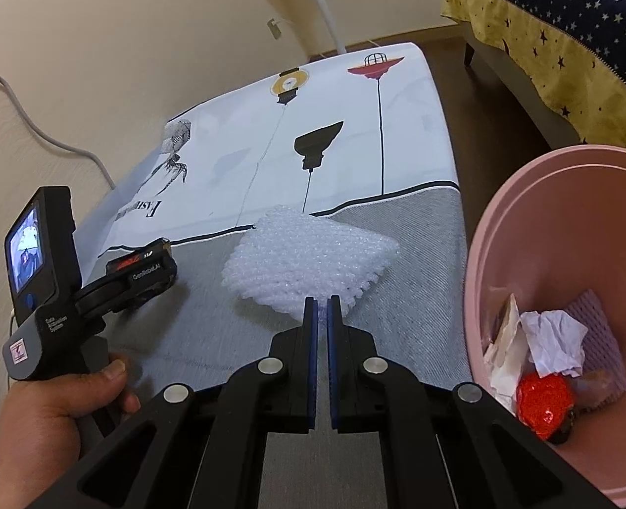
Let me know the depth of the surface at (112, 373). Roughly is fine.
Around 0.15 m.
How far is the surface at (532, 246) from me, looking through this camera? Roughly is fine.
Around 0.21 m.
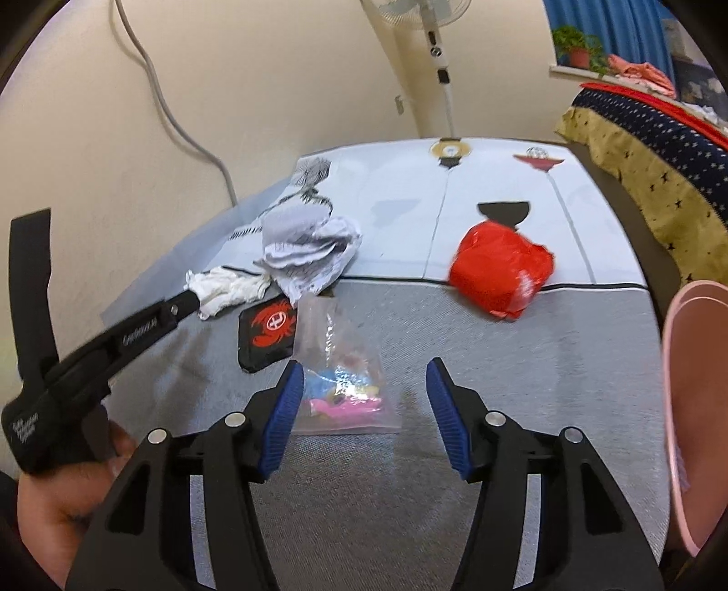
Let me know the depth of the surface at (517, 104). Roughly is fine.
Around 0.96 m.
How far is the surface at (224, 238) from me, looking through this camera? Roughly is fine.
Around 0.36 m.
